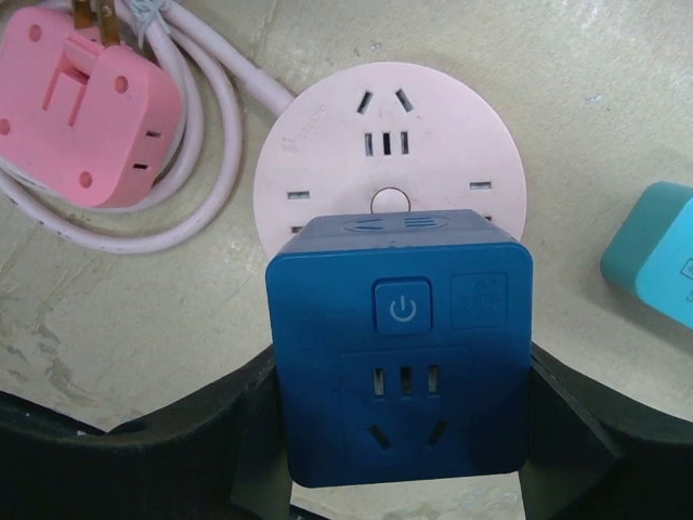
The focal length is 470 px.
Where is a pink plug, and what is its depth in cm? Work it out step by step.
Position in the image: (81, 108)
Edges: (38, 179), (114, 45)
Span in the image = √((114 − 38)² + (179 − 45)²) = 154 px
Real span ≈ 5.6 cm
Distance = focal length × real span ÷ span in the image = 470 × 5.6 ÷ 154 = 17.1 cm
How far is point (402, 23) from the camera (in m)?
0.18
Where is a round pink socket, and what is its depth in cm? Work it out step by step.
Position in the image: (387, 141)
Edges: (257, 165), (514, 145)
Span in the image = √((514 − 257)² + (165 − 145)²) = 258 px
Real span ≈ 9.2 cm
Distance = focal length × real span ÷ span in the image = 470 × 9.2 ÷ 258 = 16.8 cm
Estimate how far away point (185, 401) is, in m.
0.09
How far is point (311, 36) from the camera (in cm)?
18.2
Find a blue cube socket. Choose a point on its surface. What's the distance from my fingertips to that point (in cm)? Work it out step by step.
Where the fingertips would meet: at (407, 350), depth ≈ 14.8 cm
Blue cube socket: at (400, 287), depth ≈ 10.2 cm
Forward = object depth − fingertip depth = 10.2 − 14.8 = -4.6 cm
Right of the fingertips ≈ -0.1 cm
Down from the fingertips ≈ -2.2 cm
Distance = √(forward² + right² + down²) = √((-4.6)² + (-0.1)² + (-2.2)²) = 5.1 cm
